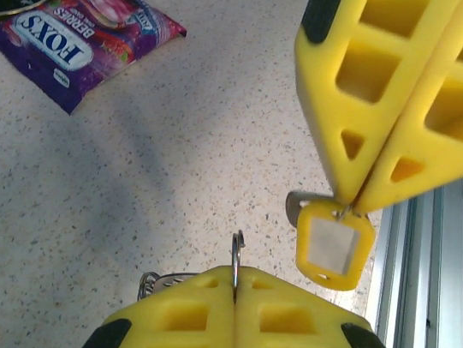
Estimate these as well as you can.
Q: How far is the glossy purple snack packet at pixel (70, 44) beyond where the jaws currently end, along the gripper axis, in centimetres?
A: 27.5
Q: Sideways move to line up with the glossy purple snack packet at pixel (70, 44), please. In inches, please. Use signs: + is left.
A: +6.5
